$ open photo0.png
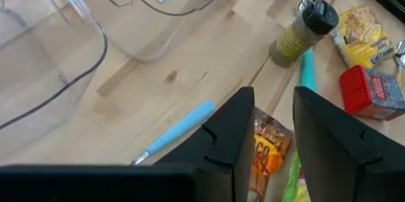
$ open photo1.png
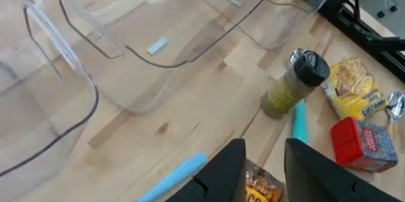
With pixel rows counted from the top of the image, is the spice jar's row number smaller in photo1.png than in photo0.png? No.
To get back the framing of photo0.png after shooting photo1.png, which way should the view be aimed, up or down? Down.
